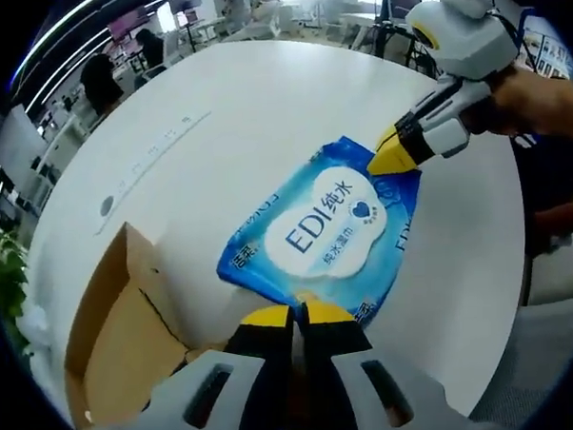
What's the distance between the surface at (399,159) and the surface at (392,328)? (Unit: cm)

I get 14.4 cm.

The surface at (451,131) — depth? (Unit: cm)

Approximately 9.0 cm.

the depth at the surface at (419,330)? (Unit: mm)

Somewhere near 129 mm.

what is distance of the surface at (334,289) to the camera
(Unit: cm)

12.8 cm, roughly.

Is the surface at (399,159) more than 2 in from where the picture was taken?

Yes.

